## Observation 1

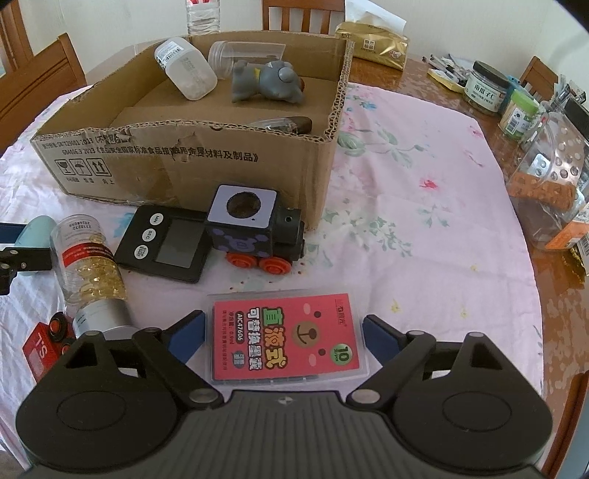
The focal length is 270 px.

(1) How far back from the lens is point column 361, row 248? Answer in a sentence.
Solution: It's roughly 0.180 m from the lens.
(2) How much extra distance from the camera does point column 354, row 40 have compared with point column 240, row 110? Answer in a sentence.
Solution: I'd say 0.116 m.
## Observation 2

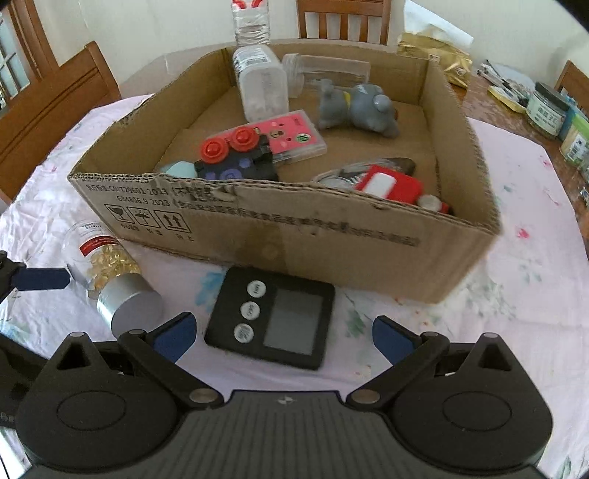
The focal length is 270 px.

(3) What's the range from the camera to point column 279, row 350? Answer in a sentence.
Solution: It's roughly 0.141 m from the lens.
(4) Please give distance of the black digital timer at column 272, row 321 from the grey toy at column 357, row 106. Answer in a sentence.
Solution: My estimate is 0.179 m.
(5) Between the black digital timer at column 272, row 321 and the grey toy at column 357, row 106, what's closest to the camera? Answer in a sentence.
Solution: That would be the black digital timer.
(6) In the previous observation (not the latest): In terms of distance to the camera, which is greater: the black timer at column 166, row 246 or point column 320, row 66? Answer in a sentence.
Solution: Point column 320, row 66 is further away.
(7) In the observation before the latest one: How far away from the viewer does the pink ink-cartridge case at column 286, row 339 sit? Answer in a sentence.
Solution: The camera is 0.142 m from the pink ink-cartridge case at column 286, row 339.
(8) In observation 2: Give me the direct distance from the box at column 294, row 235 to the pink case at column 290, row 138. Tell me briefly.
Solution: Best guess: 0.111 m.
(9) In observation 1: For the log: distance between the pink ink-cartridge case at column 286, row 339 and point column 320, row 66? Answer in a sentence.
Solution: That's roughly 0.313 m.
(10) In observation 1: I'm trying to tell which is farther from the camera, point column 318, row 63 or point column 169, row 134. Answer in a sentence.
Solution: It's point column 318, row 63.
